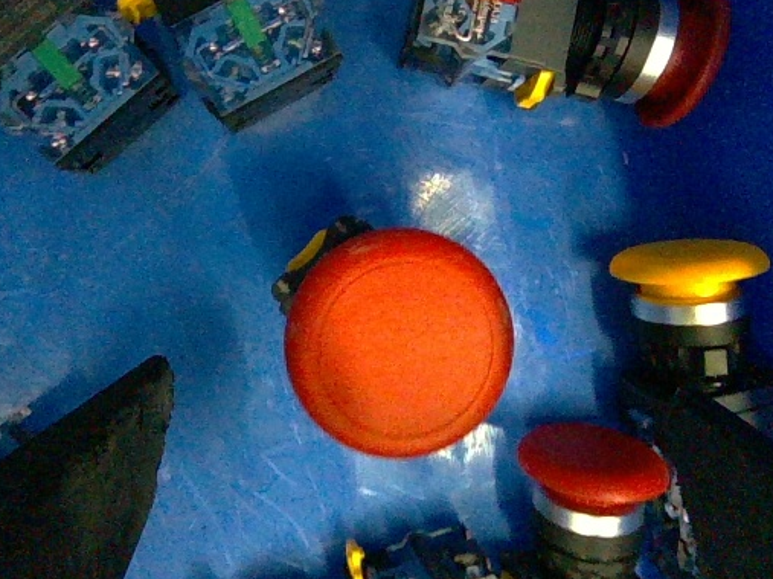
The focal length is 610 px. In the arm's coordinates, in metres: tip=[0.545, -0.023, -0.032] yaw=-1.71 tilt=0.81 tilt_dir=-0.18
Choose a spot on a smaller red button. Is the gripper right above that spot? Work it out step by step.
Smaller red button: at (592, 470)
Spot straight below the gripper: (418, 383)
Offset right in the picture ≈ 0.053 m
Offset up in the picture ≈ -0.016 m
Picture right, in the arm's axes = (cos(yaw), sin(yaw)) = (cos(-1.71), sin(-1.71)) = (-0.139, -0.990)
Picture up, in the arm's axes = (-sin(yaw), cos(yaw)) = (0.990, -0.139)
Move = offset right × picture right + offset up × picture up = 0.053 × (-0.139, -0.990) + (-0.016) × (0.990, -0.139) = (-0.023, -0.050) m
Goal = tip + move = (0.545, -0.023) + (-0.023, -0.050) = (0.522, -0.073) m
Distance to move = √((-0.023)² + (-0.050)²) = 0.055 m
Lined up (within 0.02 m)? 0.055 ≥ 0.02, so no
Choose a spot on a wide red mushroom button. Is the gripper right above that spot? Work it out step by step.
Wide red mushroom button: at (398, 340)
Spot straight below the gripper: (418, 383)
Offset right in the picture ≈ -0.004 m
Offset up in the picture ≈ 0.007 m
Picture right, in the arm's axes = (cos(yaw), sin(yaw)) = (cos(-1.71), sin(-1.71)) = (-0.139, -0.990)
Picture up, in the arm's axes = (-sin(yaw), cos(yaw)) = (0.990, -0.139)
Move = offset right × picture right + offset up × picture up = -0.004 × (-0.139, -0.990) + 0.007 × (0.990, -0.139) = (0.007, 0.003) m
Goal = tip + move = (0.545, -0.023) + (0.007, 0.003) = (0.552, -0.020) m
Distance to move = √(0.007² + 0.003²) = 0.008 m
Lined up (within 0.02 m)? 0.008 < 0.02, so yes
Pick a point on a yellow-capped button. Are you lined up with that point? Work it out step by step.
Yellow-capped button: at (688, 271)
Spot straight below the gripper: (418, 383)
Offset right in the picture ≈ 0.074 m
Offset up in the picture ≈ 0.033 m
Picture right, in the arm's axes = (cos(yaw), sin(yaw)) = (cos(-1.71), sin(-1.71)) = (-0.139, -0.990)
Picture up, in the arm's axes = (-sin(yaw), cos(yaw)) = (0.990, -0.139)
Move = offset right × picture right + offset up × picture up = 0.074 × (-0.139, -0.990) + 0.033 × (0.990, -0.139) = (0.022, -0.078) m
Goal = tip + move = (0.545, -0.023) + (0.022, -0.078) = (0.567, -0.101) m
Distance to move = √(0.022² + (-0.078)²) = 0.081 m
Lined up (within 0.02 m)? 0.081 ≥ 0.02, so no
